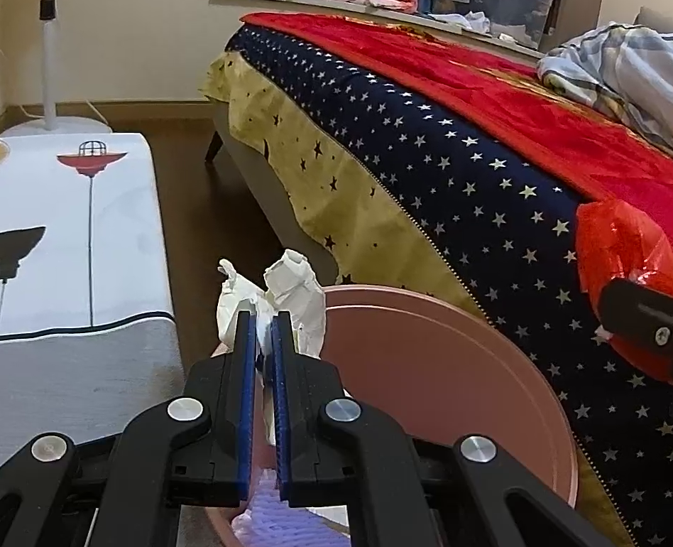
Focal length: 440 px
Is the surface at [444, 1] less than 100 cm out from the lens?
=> No
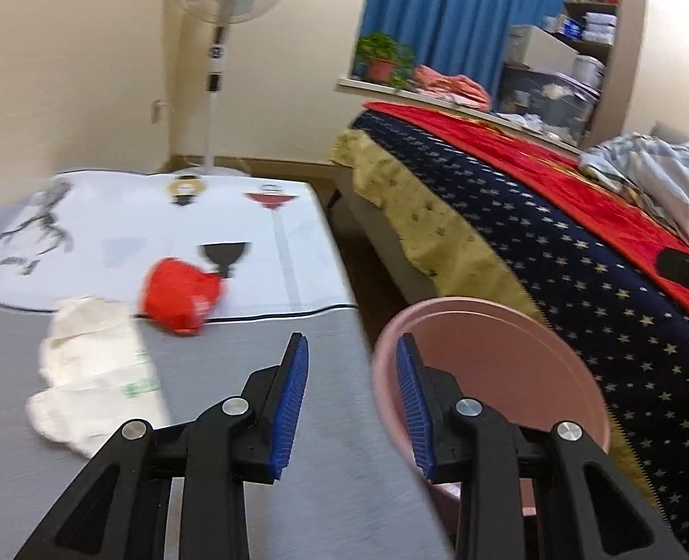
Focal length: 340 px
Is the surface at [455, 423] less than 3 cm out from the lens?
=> No
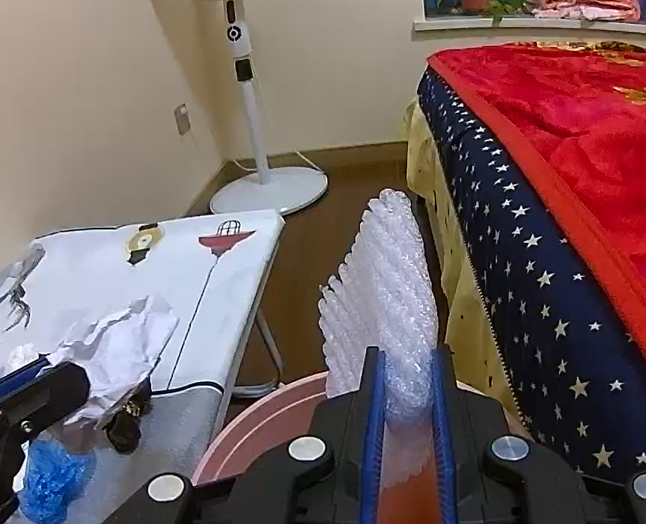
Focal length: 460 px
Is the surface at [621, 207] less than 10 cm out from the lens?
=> No
